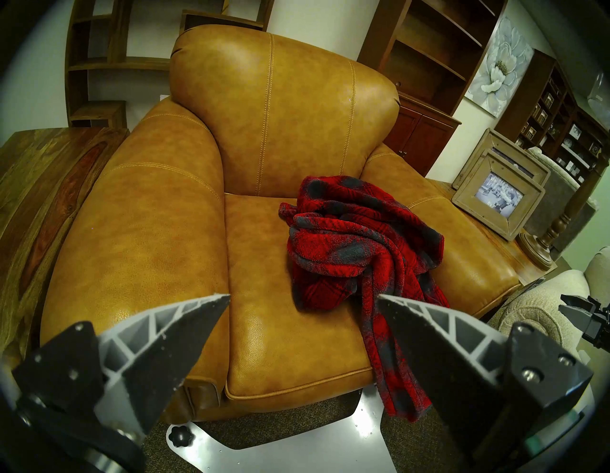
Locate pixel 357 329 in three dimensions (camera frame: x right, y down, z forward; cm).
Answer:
(11.3, 19.7, 47.1)

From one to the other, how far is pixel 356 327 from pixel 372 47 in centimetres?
177.6

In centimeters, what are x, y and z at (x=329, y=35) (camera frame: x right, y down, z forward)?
(17.7, -135.9, 139.8)

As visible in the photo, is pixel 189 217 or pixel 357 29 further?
pixel 357 29

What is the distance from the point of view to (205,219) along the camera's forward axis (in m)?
0.39

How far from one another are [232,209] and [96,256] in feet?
1.30

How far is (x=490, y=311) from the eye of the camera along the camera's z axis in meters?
0.55

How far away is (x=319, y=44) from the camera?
56.33 inches

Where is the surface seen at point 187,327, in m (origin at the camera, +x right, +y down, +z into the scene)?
(-0.042, 0.033, 0.080)

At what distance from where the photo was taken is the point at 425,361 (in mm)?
77

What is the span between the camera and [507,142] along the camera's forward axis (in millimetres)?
889

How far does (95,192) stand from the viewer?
340mm

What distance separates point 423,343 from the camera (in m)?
0.08

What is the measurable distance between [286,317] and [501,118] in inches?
135.16

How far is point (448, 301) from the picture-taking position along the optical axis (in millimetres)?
561

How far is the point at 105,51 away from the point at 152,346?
1917 mm

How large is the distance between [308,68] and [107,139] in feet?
2.61

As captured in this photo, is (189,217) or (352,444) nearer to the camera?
(189,217)

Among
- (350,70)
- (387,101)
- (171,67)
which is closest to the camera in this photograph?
(171,67)

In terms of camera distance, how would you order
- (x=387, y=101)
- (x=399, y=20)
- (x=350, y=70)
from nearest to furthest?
(x=350, y=70) < (x=387, y=101) < (x=399, y=20)

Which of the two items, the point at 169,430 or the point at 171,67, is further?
the point at 171,67

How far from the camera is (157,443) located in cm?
51.3

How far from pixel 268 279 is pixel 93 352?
443mm
